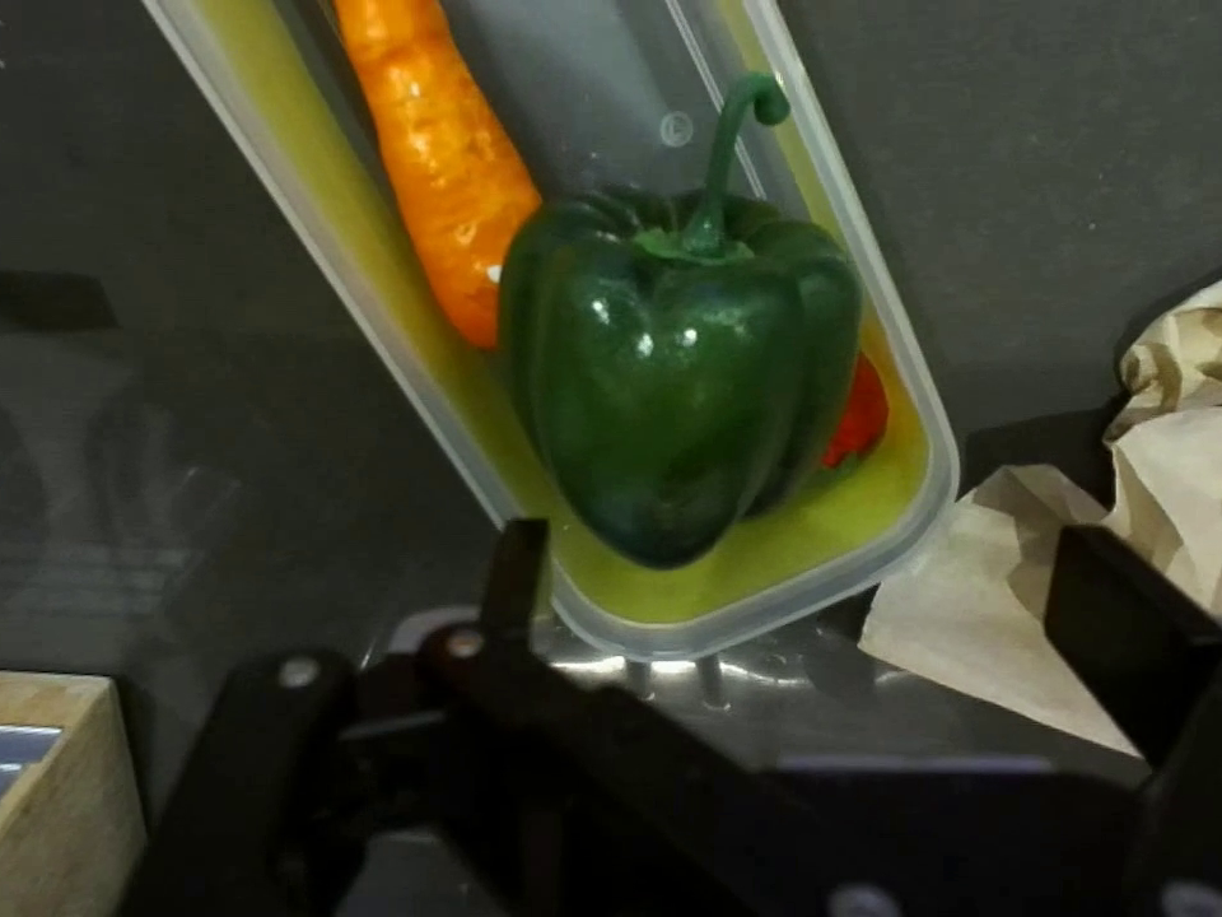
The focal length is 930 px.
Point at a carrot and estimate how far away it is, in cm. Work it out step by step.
Position in the image: (460, 180)
Edges: (391, 182), (507, 135)
Span in pixels = √((507 - 391)² + (182 - 135)²) = 125 px
True span ≈ 3.1 cm
Distance from the camera = focal length · true span / span in pixels = 930 · 3.1 / 125 = 23.1 cm
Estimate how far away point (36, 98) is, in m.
0.261
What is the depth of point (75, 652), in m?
0.342
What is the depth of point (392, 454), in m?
0.308
